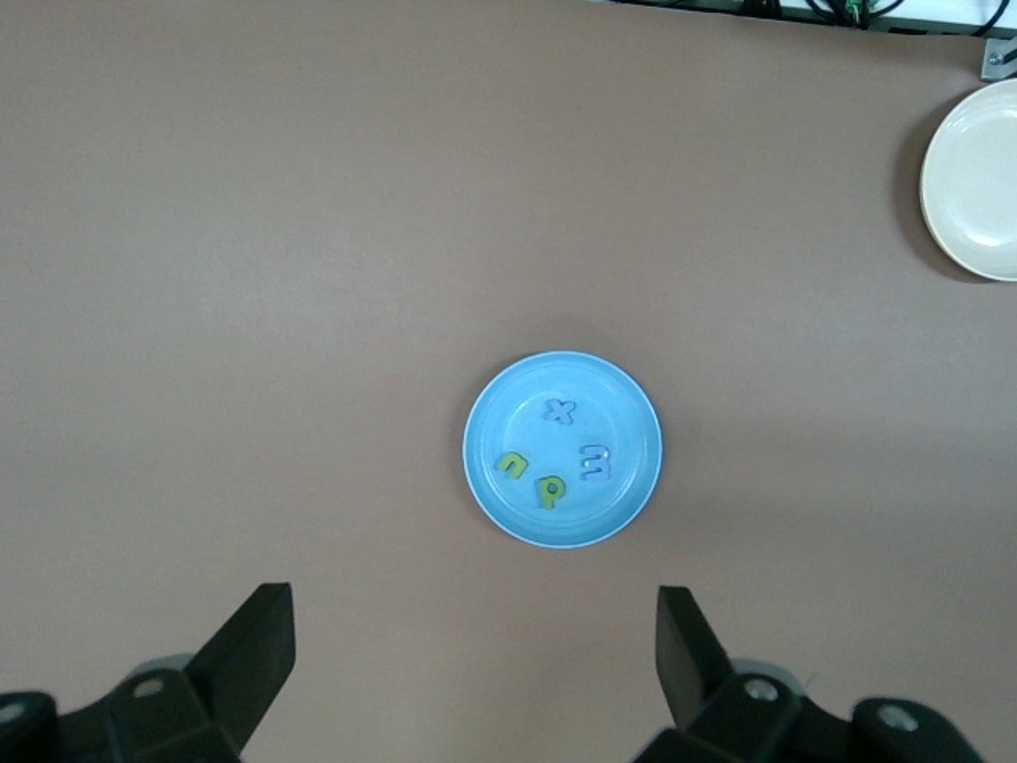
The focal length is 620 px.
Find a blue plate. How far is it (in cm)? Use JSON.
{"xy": [563, 449], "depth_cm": 64.2}
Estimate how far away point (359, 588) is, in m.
0.651
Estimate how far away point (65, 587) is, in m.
0.644
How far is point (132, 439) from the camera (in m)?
0.638
